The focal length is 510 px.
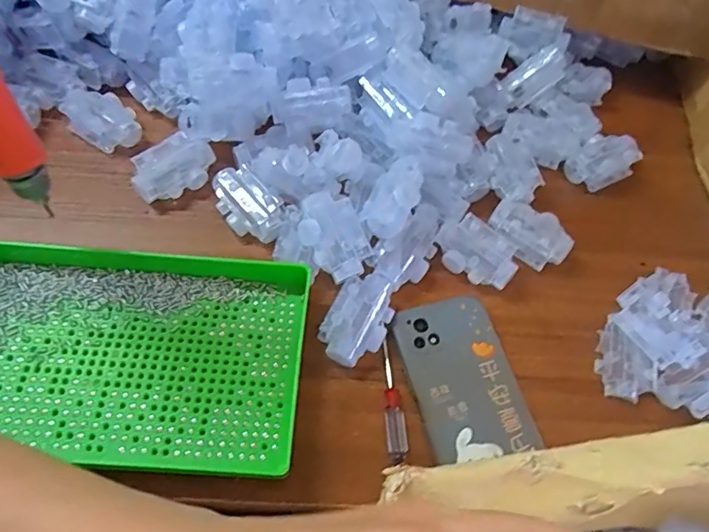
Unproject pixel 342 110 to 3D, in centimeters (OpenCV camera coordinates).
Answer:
(-1.0, -13.8, 45.6)

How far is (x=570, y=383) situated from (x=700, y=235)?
202 mm

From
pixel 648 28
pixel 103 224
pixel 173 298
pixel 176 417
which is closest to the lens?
pixel 176 417

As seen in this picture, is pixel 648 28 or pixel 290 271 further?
pixel 648 28

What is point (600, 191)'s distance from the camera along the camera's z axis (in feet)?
1.574

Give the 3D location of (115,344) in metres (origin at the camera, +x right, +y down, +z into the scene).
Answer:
(-0.170, 0.056, 0.369)

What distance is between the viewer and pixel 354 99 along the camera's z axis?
46.8cm

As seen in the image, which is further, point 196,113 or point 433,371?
point 196,113

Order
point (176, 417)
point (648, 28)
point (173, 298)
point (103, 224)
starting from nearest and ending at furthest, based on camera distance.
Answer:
point (176, 417), point (173, 298), point (103, 224), point (648, 28)

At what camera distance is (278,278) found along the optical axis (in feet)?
1.289

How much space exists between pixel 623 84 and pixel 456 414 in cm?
40.9

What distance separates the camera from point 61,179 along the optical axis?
17.89 inches

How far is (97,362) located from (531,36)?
48.6 cm

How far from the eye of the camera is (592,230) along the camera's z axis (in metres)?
0.461

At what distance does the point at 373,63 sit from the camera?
0.451 meters

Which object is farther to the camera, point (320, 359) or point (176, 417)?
point (320, 359)

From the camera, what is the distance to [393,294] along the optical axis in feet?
1.354

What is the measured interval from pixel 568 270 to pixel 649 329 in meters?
0.078

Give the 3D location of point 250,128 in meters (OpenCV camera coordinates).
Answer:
(-0.092, -0.123, 0.460)

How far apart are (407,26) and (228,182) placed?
0.212 metres

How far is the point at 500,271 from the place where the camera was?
0.409 metres

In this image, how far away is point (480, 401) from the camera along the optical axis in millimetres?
370

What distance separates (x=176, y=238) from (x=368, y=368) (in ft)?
0.634
